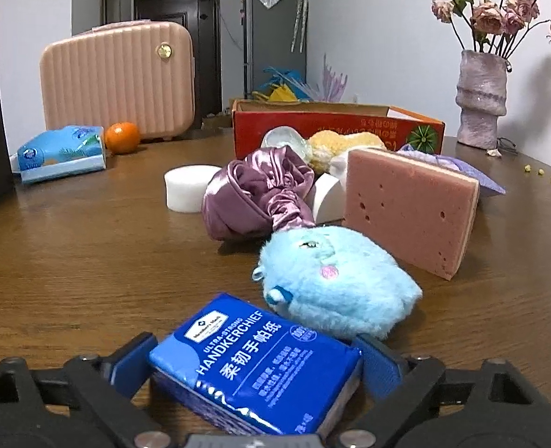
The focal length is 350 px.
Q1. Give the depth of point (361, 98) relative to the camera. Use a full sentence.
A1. The depth at point (361, 98) is 6.6 ft.

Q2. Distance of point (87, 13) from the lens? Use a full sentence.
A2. From where the picture was taken, point (87, 13) is about 8.0 ft away.

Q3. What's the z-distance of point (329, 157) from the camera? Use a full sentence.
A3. The picture puts point (329, 157) at a depth of 1.3 ft.

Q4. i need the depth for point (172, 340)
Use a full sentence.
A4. The depth at point (172, 340) is 0.4 ft.

